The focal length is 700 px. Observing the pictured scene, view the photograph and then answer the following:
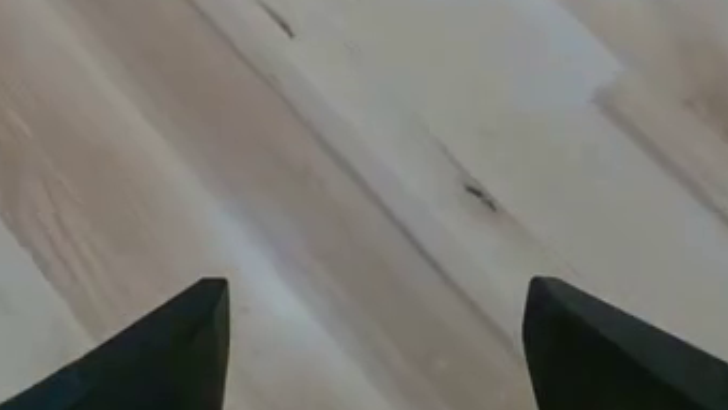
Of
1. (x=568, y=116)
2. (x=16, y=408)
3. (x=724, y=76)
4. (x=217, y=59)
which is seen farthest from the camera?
(x=724, y=76)

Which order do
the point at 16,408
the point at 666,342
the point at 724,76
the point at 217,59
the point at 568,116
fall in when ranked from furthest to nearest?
1. the point at 724,76
2. the point at 568,116
3. the point at 217,59
4. the point at 666,342
5. the point at 16,408

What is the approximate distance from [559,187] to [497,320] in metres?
0.05

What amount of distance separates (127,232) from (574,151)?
129mm

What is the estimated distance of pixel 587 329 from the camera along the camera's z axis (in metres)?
0.09

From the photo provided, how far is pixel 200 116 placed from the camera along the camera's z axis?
0.609 ft

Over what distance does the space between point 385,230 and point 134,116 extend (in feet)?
0.24

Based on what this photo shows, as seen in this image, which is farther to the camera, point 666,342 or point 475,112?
point 475,112

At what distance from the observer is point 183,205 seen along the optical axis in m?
0.17

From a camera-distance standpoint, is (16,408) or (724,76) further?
(724,76)

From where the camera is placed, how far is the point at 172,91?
0.19 meters

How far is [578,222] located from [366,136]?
65 mm

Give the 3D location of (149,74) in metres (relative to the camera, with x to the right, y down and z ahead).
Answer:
(-0.059, -0.036, 0.187)

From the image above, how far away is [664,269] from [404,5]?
10.8 cm

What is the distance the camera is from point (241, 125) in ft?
0.61

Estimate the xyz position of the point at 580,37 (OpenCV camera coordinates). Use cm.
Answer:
(6.9, -5.4, 22.7)

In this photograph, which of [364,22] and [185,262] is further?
[364,22]

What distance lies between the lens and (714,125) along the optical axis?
22.6 centimetres

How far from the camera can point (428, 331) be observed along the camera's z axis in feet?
0.59

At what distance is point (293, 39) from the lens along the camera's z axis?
20.2 centimetres

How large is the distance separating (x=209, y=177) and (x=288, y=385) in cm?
5.7

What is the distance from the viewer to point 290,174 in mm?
186

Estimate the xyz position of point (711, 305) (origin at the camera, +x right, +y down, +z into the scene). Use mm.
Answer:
(96, 28, 201)
